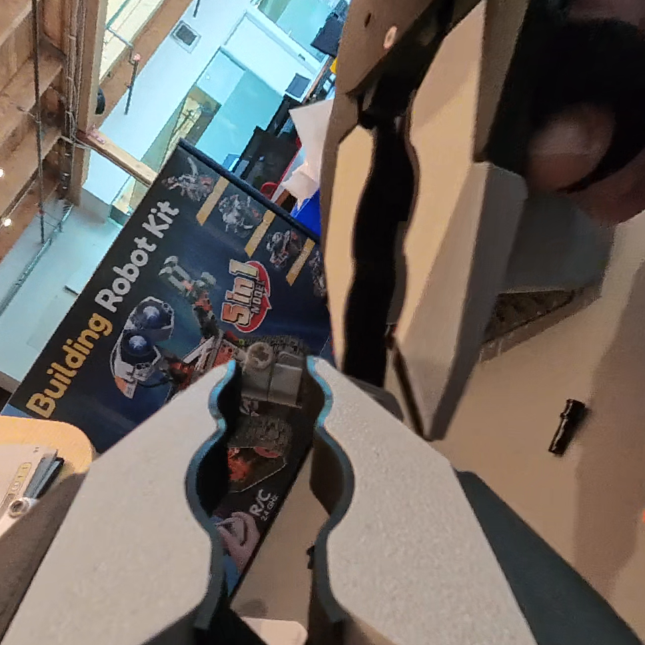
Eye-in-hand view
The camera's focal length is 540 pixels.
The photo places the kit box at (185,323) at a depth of 43 centimeters.
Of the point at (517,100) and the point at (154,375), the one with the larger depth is the point at (154,375).
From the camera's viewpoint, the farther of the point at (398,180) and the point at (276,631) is the point at (276,631).
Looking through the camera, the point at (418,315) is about 14 centimeters away.
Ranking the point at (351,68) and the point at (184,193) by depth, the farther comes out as the point at (184,193).
